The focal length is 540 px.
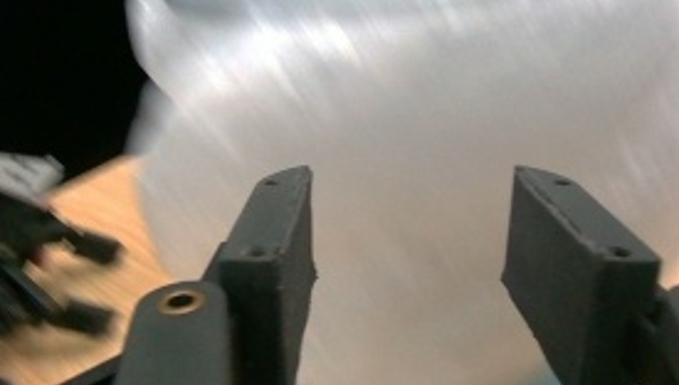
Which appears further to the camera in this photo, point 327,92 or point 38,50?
point 38,50

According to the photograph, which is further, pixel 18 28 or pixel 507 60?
pixel 18 28

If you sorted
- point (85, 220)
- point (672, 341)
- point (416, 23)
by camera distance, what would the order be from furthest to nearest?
point (85, 220) > point (416, 23) > point (672, 341)

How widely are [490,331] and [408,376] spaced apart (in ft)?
0.119

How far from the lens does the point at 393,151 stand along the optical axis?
5.49 inches

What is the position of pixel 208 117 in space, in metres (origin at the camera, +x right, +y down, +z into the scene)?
(-0.036, -0.021, 0.149)

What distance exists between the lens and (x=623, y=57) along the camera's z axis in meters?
0.127

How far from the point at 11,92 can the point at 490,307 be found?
3.865 feet

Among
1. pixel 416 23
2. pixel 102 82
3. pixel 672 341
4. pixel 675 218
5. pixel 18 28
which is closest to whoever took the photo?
pixel 672 341

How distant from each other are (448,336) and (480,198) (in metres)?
0.056

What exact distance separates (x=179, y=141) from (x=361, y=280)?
69 millimetres

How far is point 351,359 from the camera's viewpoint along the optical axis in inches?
7.58

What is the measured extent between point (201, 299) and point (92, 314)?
0.360 m

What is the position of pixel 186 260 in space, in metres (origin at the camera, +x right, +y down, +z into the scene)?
(-0.053, 0.023, 0.189)

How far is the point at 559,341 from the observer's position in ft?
0.272

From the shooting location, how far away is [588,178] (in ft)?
0.449

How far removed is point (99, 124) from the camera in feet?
4.035

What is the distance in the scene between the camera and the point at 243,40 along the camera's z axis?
142 millimetres

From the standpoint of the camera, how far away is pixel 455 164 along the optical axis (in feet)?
0.457

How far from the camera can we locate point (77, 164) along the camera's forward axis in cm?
123.7

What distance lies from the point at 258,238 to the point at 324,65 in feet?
0.219

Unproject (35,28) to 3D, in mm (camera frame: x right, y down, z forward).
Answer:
(-592, -322, 1064)
